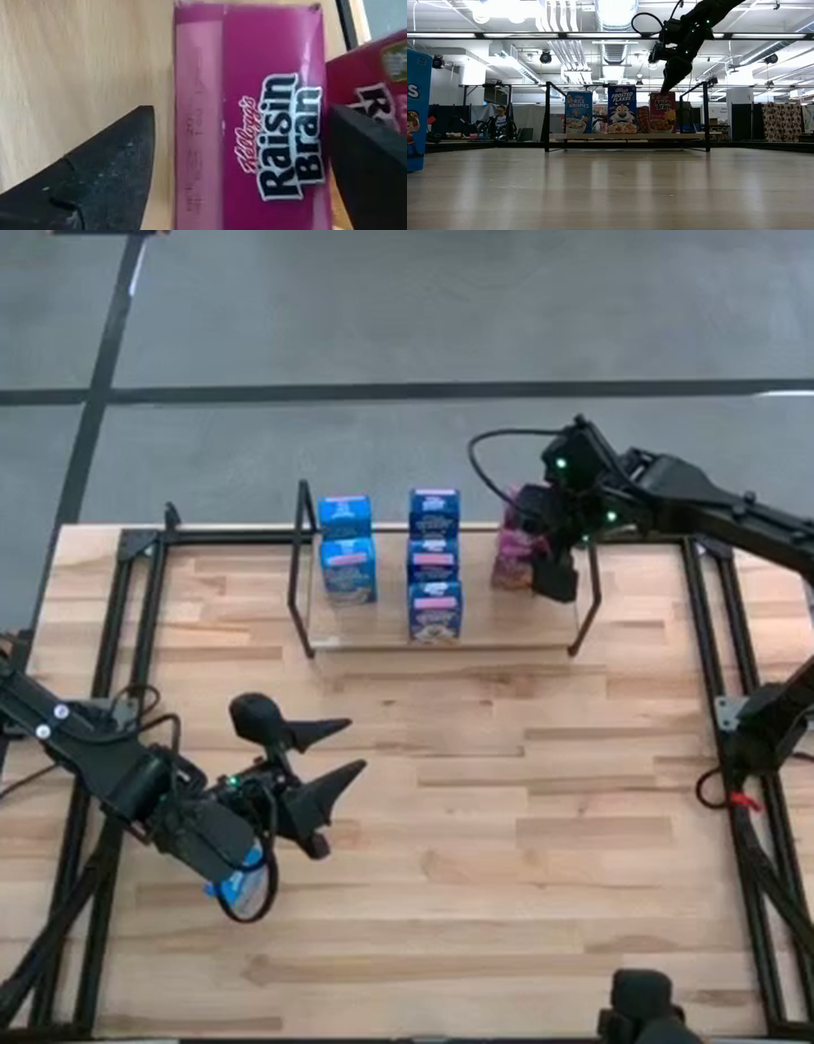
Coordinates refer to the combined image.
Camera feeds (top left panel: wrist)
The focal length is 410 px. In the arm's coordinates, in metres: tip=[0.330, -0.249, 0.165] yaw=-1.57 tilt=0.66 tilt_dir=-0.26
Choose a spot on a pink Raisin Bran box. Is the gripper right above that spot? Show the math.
Pink Raisin Bran box: at (251, 136)
Spot straight below the gripper: (251, 128)
Error right in the picture ≈ -0.002 m
Error up in the picture ≈ -0.003 m
Picture right, in the arm's axes = (cos(yaw), sin(yaw)) = (cos(-1.57), sin(-1.57)) = (0.001, -1.000)
Picture up, in the arm's axes = (-sin(yaw), cos(yaw)) = (1.000, 0.001)
Move = error right · picture right + error up · picture up = -0.002 · (0.001, -1.000) + (-0.003) · (1.000, 0.001) = (-0.003, 0.002) m
Goal = tip + move = (0.330, -0.249) + (-0.003, 0.002) = (0.327, -0.247) m
Distance to move = √((-0.003)² + 0.002²) = 0.004 m
Lined up (within 0.02 m)? 0.004 < 0.02, so yes
